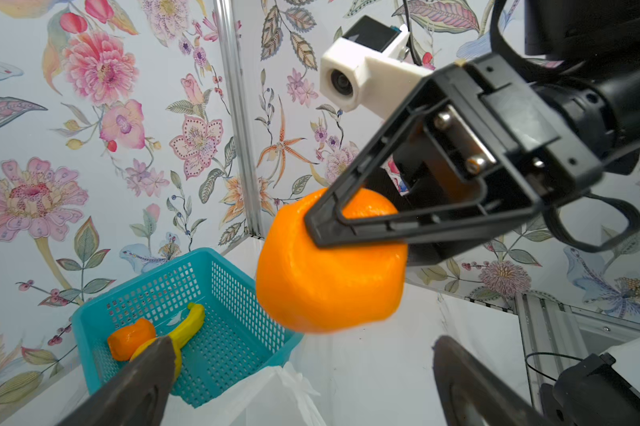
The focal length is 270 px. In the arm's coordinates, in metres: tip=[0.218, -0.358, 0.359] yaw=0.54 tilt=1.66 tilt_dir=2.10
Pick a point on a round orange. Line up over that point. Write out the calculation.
Round orange: pixel (322, 283)
Where the gripper would land: below the picture
Error right in the picture ~ 0.010 m
Error up in the picture ~ 0.014 m
Picture right, in the arm's axes = (cos(yaw), sin(yaw)) = (cos(0.54), sin(0.54)) = (0.858, 0.514)
Picture up, in the arm's axes = (-sin(yaw), cos(yaw)) = (-0.514, 0.858)
Move = error right * picture right + error up * picture up = 0.010 * (0.858, 0.514) + 0.014 * (-0.514, 0.858) = (0.001, 0.017) m
Goal = tip + move = (0.218, -0.358) + (0.001, 0.017) = (0.219, -0.341) m
Distance to move = sqrt(0.001**2 + 0.017**2) = 0.017 m
Lined up already (within 0.02 m)? 0.017 < 0.02, so yes
